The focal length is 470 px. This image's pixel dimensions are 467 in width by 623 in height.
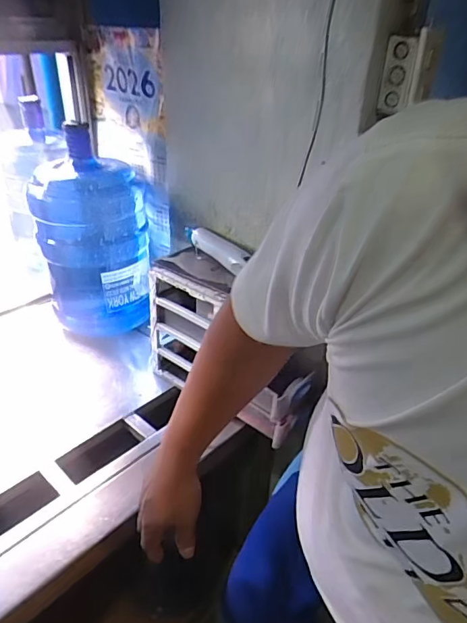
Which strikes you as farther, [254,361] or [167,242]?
[167,242]

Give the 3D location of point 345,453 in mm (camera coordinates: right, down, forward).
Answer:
(75, 95, 313)

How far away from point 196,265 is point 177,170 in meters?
0.230

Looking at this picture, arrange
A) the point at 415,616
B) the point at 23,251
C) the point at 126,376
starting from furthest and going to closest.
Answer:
the point at 23,251 > the point at 126,376 > the point at 415,616

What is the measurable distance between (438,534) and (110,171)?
97.8 centimetres

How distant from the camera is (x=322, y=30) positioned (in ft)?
2.232

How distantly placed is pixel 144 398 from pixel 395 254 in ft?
2.727

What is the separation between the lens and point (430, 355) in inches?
8.50

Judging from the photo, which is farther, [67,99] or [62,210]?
[67,99]

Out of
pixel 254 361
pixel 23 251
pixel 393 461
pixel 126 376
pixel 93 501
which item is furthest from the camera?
pixel 23 251

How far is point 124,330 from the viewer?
118.7 centimetres

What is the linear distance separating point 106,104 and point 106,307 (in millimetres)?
505

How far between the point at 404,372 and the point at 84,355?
0.983 m

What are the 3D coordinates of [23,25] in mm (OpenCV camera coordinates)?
(-505, -687, 1119)

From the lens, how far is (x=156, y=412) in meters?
0.962

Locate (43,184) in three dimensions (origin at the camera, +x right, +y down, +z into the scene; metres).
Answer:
(-0.409, -0.274, 1.001)

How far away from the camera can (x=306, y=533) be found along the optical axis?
456 mm

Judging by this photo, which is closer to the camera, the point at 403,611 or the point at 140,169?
the point at 403,611

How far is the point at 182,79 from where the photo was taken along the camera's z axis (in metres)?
0.906

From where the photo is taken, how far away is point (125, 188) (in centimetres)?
102.7

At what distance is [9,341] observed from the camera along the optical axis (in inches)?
44.94

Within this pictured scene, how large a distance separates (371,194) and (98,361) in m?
0.970

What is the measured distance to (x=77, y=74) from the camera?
45.13 inches
